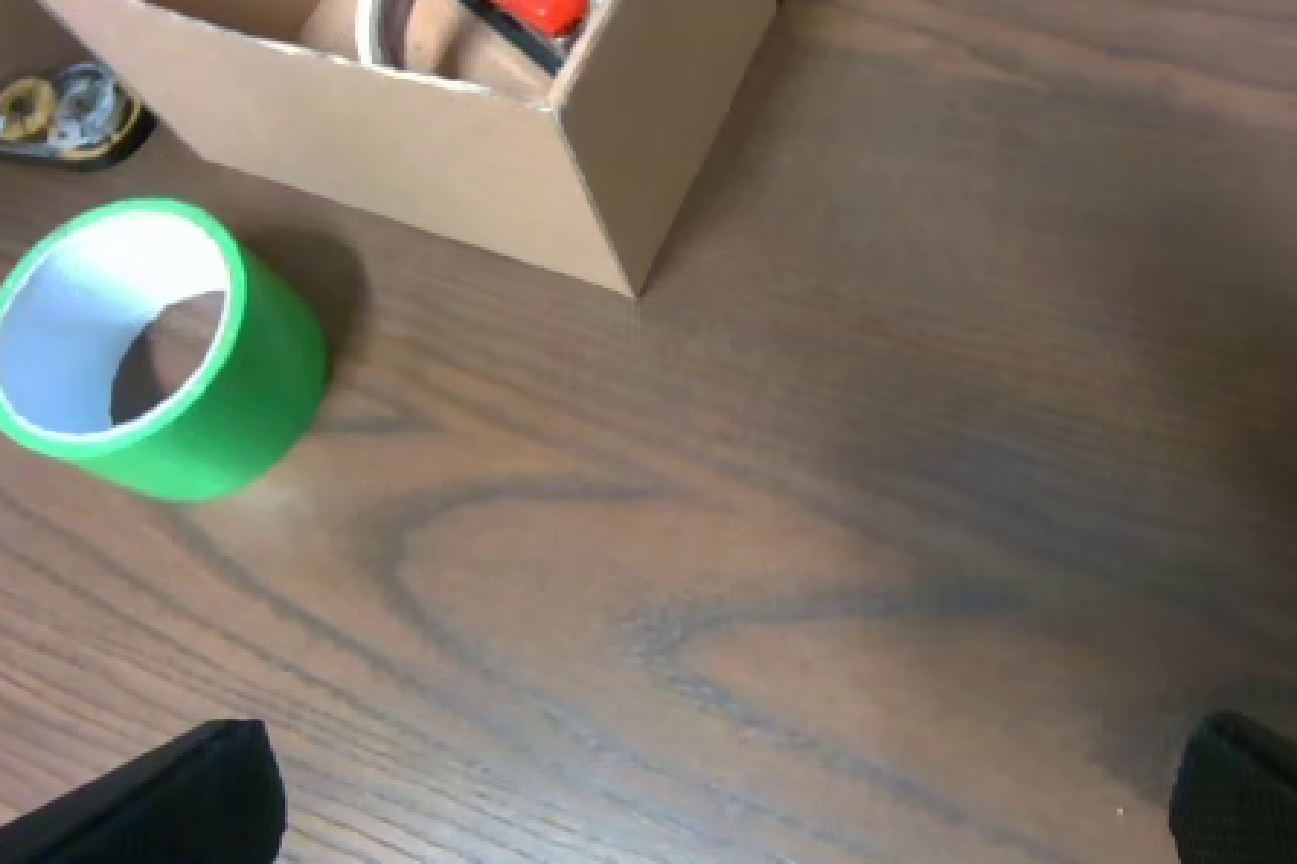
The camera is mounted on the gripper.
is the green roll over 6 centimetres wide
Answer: yes
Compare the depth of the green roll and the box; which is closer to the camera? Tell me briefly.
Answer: The box is the nearer one.
